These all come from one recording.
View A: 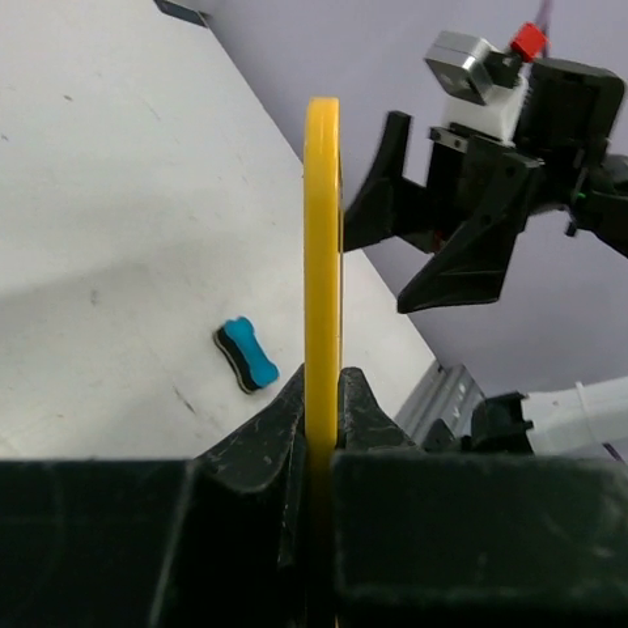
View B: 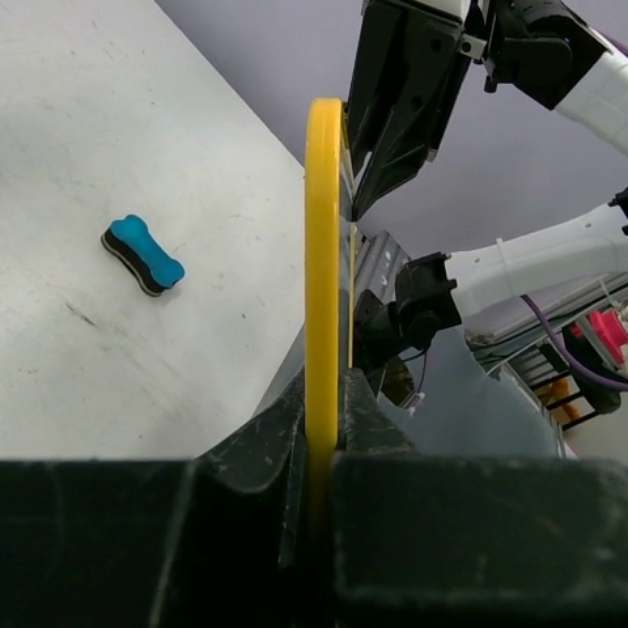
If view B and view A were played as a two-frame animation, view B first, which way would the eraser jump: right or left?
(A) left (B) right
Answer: B
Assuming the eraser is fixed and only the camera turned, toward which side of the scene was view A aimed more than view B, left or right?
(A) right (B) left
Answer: B
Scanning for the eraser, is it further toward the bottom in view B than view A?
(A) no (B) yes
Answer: A
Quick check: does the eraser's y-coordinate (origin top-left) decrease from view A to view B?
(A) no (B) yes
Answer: B
